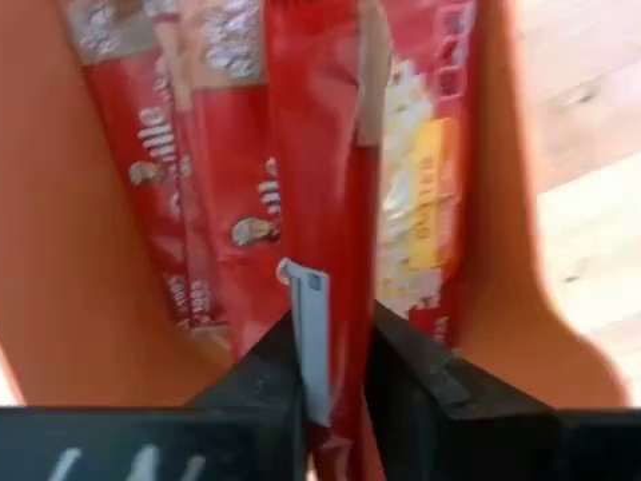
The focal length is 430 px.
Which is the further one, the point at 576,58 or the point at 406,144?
the point at 576,58

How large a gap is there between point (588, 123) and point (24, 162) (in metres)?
0.27

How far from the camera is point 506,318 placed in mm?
197

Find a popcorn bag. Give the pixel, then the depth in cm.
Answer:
(322, 174), 6.0 cm

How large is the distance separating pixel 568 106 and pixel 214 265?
20.4 cm

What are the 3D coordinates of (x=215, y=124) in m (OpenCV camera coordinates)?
(-0.036, -0.040, 0.149)

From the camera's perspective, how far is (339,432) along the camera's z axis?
7.1cm

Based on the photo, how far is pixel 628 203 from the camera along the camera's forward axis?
0.825 ft

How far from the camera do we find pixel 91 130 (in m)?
0.19

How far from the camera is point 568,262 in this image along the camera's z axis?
0.845 feet

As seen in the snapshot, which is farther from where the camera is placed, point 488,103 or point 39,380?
point 488,103

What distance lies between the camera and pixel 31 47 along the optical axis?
0.536 ft

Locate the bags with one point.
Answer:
(188, 159)

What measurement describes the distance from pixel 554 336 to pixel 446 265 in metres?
0.05

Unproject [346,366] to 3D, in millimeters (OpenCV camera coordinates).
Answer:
(4, 20, 68)

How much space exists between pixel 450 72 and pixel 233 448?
159 millimetres

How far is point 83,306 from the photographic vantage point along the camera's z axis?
16.0 centimetres

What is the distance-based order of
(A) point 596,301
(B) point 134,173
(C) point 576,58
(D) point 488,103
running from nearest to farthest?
(D) point 488,103 < (B) point 134,173 < (C) point 576,58 < (A) point 596,301

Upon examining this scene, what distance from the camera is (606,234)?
0.26 m
